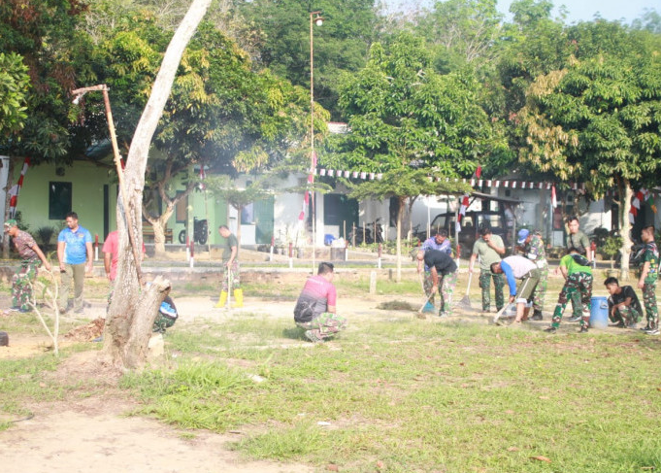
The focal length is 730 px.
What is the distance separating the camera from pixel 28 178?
1016 inches

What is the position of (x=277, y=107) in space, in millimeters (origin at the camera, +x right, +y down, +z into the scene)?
(-1773, -4288, 24398)

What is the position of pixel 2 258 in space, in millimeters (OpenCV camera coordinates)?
(-9857, 671, 22055)

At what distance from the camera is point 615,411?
6585mm

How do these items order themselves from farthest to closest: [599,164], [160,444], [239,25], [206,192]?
[239,25]
[599,164]
[206,192]
[160,444]

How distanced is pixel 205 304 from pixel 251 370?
7313 mm

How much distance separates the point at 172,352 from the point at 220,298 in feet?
17.2

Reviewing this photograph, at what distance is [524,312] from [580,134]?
1397 cm

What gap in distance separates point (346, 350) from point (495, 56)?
1521 inches

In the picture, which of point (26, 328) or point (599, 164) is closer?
point (26, 328)

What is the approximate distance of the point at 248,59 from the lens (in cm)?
2456

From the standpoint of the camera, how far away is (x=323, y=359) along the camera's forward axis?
28.5ft

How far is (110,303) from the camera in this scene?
7.97m

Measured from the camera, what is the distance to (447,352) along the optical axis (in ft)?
31.5

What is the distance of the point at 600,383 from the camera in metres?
7.77

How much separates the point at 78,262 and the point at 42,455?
26.1ft

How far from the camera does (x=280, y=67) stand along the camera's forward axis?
36.5m

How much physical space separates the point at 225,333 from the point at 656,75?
19065 millimetres

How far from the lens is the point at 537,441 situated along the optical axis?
5.67 metres

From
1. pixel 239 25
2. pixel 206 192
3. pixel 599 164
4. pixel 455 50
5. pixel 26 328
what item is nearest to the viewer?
pixel 26 328

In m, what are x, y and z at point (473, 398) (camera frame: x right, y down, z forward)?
(1.36, 1.54, 6.99)

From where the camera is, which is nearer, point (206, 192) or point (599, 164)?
point (206, 192)

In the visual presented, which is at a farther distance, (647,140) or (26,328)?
(647,140)
